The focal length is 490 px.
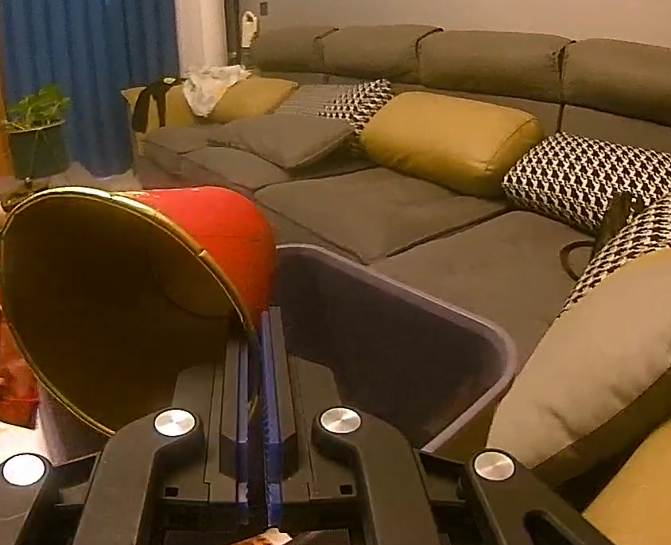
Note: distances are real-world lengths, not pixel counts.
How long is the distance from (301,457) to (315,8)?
2.883m

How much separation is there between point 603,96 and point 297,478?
5.351ft

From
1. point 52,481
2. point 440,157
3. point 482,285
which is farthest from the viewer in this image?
point 440,157

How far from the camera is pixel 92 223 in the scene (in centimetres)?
13.0

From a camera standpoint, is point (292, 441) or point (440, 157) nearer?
point (292, 441)

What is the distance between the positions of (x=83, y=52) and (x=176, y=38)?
0.709 meters

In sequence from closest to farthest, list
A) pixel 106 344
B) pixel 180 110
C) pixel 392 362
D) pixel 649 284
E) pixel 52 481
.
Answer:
pixel 52 481 → pixel 106 344 → pixel 392 362 → pixel 649 284 → pixel 180 110

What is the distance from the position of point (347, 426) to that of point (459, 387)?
0.221 m

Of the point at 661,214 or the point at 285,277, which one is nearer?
the point at 285,277

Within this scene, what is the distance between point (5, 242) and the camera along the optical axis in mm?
107

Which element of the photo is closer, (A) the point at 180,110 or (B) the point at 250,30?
(A) the point at 180,110

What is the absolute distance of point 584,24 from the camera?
56.87 inches

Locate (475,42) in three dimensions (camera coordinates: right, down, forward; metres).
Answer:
(0.562, -0.841, 1.669)

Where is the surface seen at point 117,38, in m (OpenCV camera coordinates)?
(-1.460, -1.584, 2.835)

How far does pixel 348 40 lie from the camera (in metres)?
2.156

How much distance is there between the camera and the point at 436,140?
156.8 centimetres

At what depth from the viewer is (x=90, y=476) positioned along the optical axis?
67 millimetres

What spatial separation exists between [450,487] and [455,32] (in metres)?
2.032

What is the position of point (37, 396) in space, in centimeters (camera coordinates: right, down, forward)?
(-10.3, 4.8, 14.8)

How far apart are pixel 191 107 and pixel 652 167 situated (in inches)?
91.52

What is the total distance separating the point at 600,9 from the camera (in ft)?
4.510

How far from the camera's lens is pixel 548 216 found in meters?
1.298

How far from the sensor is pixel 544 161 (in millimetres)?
1300
